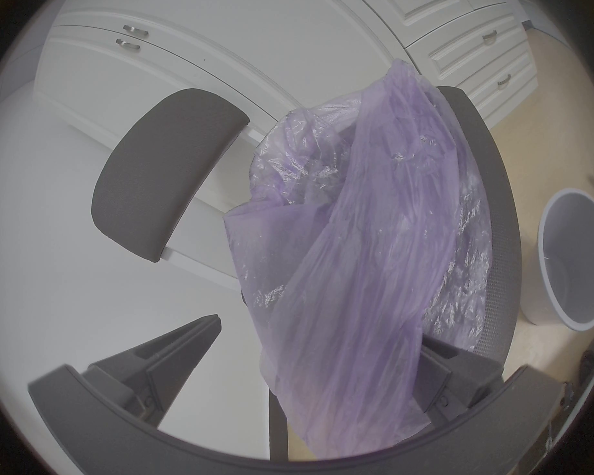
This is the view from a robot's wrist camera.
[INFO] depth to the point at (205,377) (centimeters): 44
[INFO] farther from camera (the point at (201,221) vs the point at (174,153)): point at (201,221)
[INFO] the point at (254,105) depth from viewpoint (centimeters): 36
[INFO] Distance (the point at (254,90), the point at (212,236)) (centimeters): 62
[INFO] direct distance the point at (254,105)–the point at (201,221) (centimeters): 52
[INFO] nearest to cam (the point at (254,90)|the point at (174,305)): point at (254,90)
